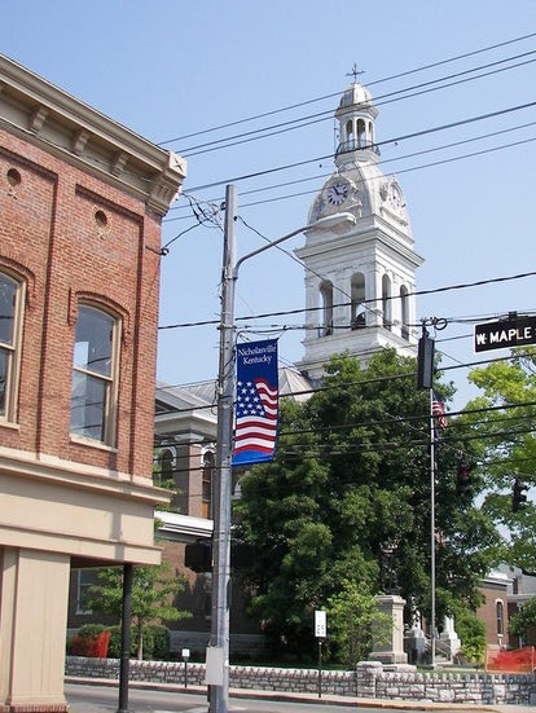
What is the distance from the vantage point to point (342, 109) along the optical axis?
21596mm

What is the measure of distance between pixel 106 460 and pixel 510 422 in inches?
1317

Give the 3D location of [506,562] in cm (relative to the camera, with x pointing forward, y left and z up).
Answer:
(4923, -1147, -988)

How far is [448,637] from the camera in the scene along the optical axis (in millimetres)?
52900

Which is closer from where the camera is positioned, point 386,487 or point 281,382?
point 386,487

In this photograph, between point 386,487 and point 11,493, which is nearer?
point 11,493

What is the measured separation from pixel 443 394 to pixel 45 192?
31.7 metres

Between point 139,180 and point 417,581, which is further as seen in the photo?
point 417,581

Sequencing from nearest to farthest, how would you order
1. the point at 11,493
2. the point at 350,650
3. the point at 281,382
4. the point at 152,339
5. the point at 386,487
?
the point at 11,493 < the point at 152,339 < the point at 350,650 < the point at 386,487 < the point at 281,382

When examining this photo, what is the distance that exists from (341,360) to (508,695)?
17.8m

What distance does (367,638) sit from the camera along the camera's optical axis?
122 feet

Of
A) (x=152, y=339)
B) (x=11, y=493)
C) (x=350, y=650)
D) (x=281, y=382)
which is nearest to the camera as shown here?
(x=11, y=493)

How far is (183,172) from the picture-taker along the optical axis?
2040 cm

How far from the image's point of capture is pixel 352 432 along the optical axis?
43.4 metres

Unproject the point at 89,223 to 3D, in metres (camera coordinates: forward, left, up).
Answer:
(18.83, 3.20, 2.40)

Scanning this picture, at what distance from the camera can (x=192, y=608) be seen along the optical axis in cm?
4797

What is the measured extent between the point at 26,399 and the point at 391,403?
30.4 meters

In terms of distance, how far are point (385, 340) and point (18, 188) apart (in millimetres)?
56194

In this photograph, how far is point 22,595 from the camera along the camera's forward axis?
1625 centimetres

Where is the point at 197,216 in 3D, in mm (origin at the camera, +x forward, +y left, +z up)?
(20477, 1382, 2742)

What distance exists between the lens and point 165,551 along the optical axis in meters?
45.8

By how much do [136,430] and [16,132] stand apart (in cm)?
558

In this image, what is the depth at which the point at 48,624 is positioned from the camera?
16.5 meters
